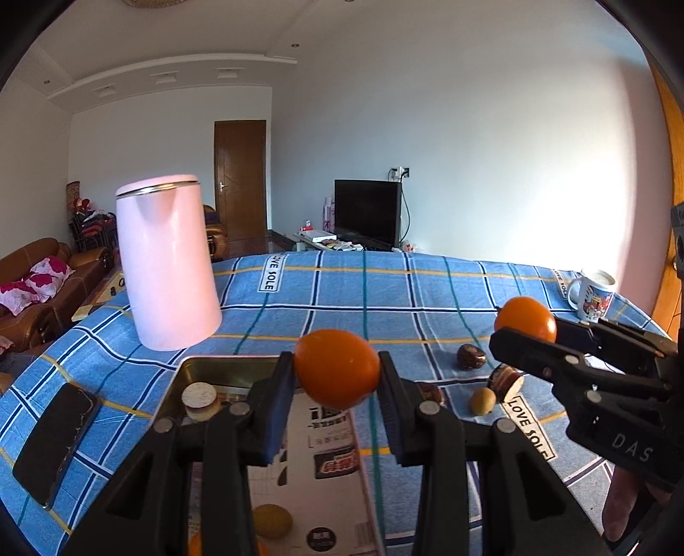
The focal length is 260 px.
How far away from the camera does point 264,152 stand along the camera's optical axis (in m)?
3.835

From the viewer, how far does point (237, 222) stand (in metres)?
4.042

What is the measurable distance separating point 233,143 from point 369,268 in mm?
4222

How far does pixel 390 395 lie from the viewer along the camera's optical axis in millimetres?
87

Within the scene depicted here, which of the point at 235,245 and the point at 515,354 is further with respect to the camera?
the point at 235,245

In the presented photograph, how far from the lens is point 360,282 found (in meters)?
0.426

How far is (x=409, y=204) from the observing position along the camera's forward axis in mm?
1691

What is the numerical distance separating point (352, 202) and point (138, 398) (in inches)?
77.89

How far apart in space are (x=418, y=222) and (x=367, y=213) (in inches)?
15.30

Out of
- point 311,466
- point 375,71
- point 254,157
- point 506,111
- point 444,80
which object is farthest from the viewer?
point 254,157

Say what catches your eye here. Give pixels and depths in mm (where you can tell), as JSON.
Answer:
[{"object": "black phone", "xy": [56, 445]}, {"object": "metal tray", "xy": [227, 371], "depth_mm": 226}, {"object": "small yellow-brown fruit", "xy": [483, 400], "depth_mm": 198}, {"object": "cut brown fruit", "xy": [505, 382], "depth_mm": 210}, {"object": "printed white mug", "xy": [595, 295]}, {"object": "round yellowish fruit", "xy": [272, 520]}]

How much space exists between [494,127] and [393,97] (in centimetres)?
87.0

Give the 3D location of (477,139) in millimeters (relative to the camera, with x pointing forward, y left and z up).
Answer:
(1112, -798, 854)

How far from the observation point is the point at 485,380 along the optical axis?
0.814 feet

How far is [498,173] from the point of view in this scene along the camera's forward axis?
108.0 centimetres

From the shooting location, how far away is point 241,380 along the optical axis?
0.760 feet

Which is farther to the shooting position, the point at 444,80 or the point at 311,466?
the point at 444,80

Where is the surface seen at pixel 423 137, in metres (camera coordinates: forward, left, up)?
(1.424, -0.583, 1.019)
